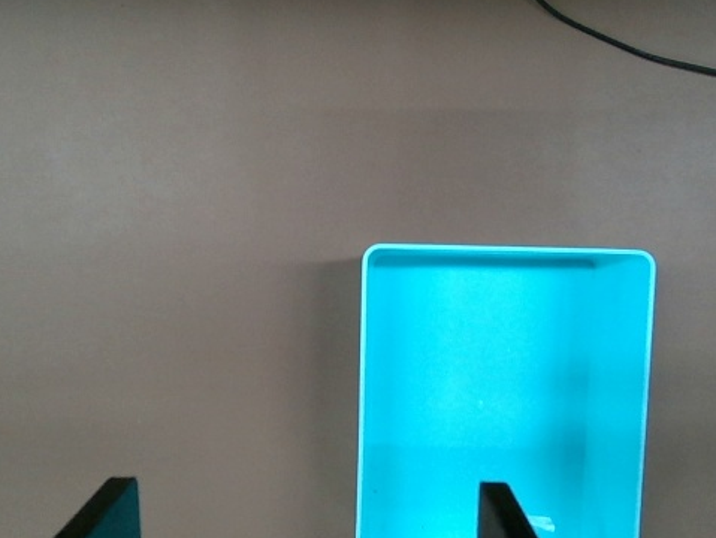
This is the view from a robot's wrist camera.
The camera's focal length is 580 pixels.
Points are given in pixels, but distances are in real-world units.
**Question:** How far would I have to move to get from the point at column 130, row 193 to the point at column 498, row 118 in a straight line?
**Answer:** It's about 37.4 centimeters.

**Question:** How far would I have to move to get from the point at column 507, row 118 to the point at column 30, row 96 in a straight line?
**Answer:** It's about 47.8 centimeters.

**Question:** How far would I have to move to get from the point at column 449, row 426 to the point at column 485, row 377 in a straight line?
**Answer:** It's about 6.2 centimeters.

